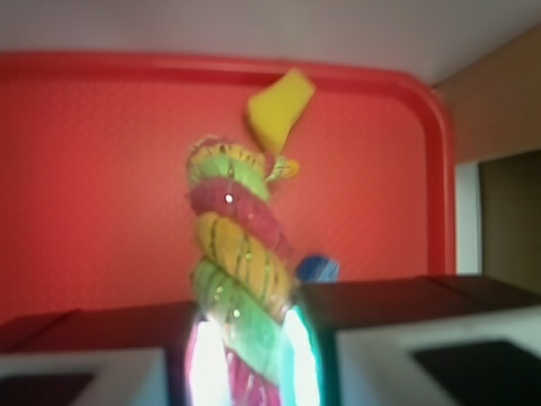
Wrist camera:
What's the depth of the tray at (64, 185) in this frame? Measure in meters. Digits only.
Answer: 0.245
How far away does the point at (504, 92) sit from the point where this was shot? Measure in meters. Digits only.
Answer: 0.253
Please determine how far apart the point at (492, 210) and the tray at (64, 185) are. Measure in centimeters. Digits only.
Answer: 36.2
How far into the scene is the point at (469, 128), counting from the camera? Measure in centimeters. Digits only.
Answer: 28.9
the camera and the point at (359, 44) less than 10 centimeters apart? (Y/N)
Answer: N
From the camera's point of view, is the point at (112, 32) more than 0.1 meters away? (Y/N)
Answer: Y
